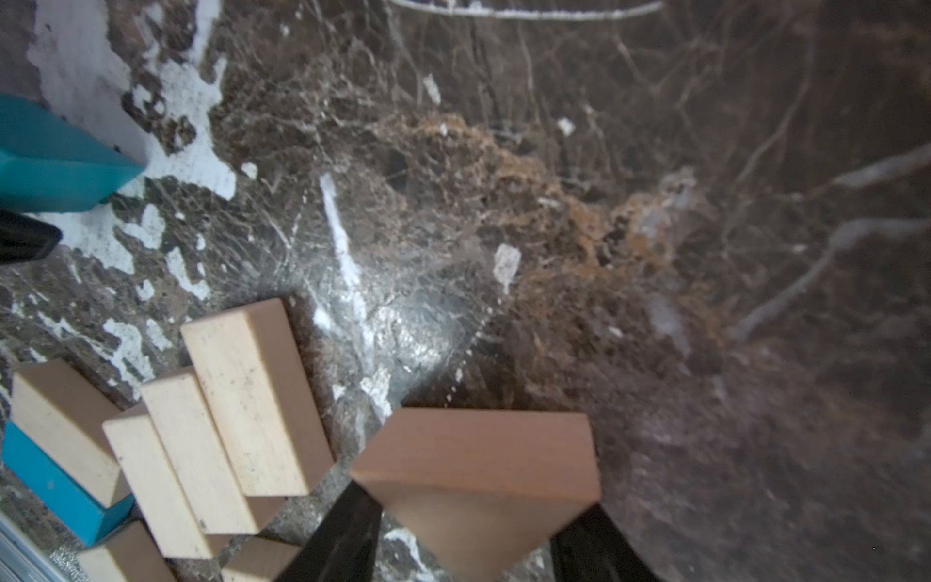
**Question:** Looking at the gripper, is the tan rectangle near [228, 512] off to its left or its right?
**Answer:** left

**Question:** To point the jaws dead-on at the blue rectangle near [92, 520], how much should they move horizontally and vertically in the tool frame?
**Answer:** left by 0.166 metres / down by 0.062 metres

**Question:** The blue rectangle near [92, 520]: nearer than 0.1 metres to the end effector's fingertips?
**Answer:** no

